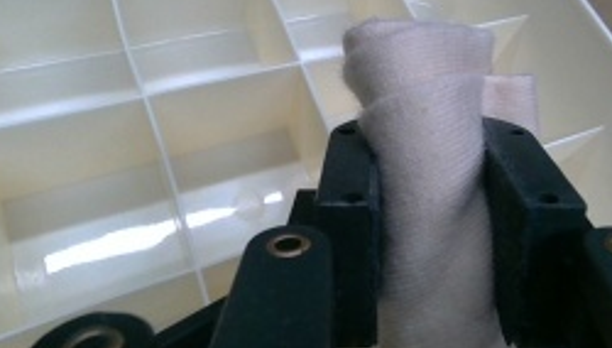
Q: For this image, determine the depth of the point at (128, 55).
A: Its depth is about 219 mm.
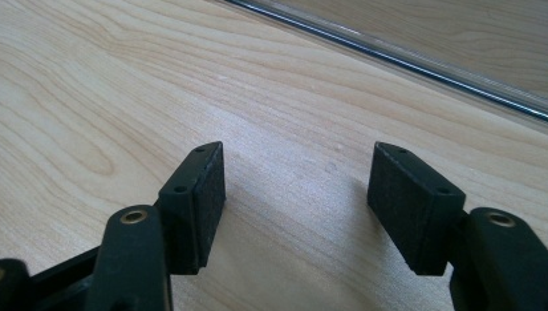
Q: For this image, determine the depth of the point at (96, 33).
A: Its depth is about 154 mm.
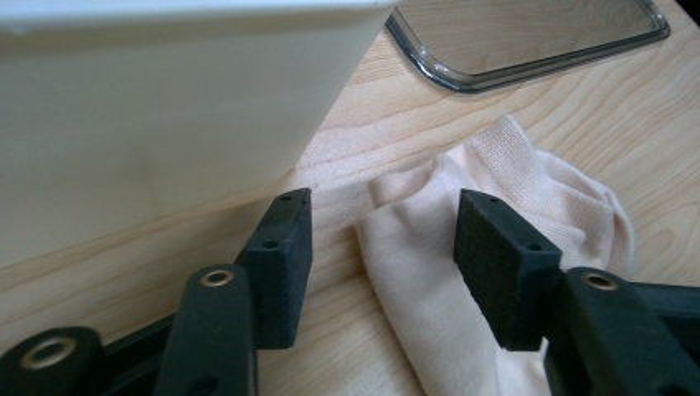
Q: For this image, determine the depth of the point at (578, 23).
A: Its depth is about 259 mm.
